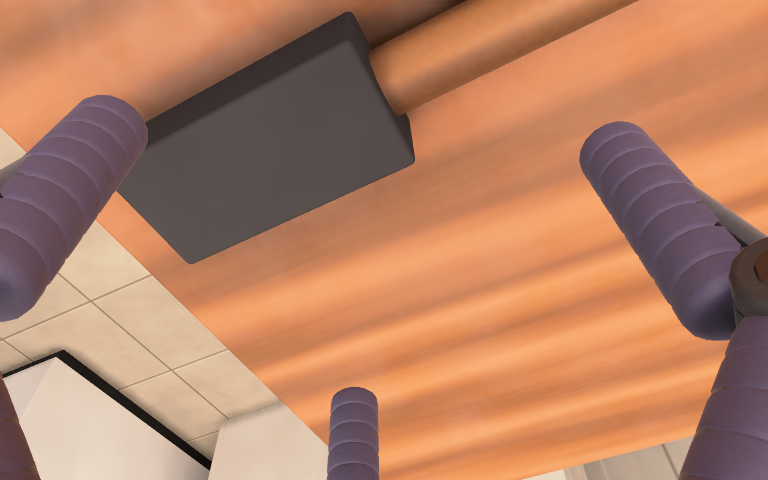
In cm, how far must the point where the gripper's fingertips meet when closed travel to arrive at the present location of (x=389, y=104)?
5.7

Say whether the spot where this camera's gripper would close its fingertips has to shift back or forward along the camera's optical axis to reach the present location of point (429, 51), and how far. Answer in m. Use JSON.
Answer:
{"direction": "forward", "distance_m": 0.029}

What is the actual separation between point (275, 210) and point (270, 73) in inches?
1.75

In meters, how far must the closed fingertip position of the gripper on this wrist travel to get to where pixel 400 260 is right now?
0.11

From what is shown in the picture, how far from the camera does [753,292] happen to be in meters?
0.07

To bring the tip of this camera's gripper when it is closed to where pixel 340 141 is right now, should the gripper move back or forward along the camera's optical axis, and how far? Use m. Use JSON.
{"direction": "forward", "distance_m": 0.037}

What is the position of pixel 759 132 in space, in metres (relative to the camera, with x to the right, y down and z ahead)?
(0.138, -0.040, 0.203)

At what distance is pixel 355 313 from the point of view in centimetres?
25.7

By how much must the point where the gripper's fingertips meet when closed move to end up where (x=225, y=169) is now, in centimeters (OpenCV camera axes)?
(-4.4, -2.3, 4.2)

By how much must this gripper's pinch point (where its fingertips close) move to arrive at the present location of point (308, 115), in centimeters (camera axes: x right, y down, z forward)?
(-1.7, -3.8, 3.2)

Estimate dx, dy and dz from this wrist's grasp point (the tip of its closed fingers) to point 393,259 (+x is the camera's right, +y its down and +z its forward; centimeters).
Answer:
(0.9, 0.7, 10.7)

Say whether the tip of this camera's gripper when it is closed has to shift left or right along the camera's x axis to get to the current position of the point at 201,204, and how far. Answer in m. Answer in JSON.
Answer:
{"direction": "left", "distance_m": 0.055}

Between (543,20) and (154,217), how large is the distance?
13.5 cm

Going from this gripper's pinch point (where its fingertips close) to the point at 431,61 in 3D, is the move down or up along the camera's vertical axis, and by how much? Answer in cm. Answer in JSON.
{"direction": "up", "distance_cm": 5.3}

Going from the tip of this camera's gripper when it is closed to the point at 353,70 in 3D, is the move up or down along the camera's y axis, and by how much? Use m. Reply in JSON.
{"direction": "up", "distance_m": 0.049}

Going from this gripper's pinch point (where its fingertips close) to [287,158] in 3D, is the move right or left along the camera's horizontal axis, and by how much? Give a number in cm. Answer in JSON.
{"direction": "left", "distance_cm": 2.5}

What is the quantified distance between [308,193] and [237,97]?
37 mm

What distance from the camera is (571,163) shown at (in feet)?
0.69

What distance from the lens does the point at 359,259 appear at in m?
0.24

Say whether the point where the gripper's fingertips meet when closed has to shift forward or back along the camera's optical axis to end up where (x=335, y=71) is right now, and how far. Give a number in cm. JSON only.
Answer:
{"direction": "forward", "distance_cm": 2.4}
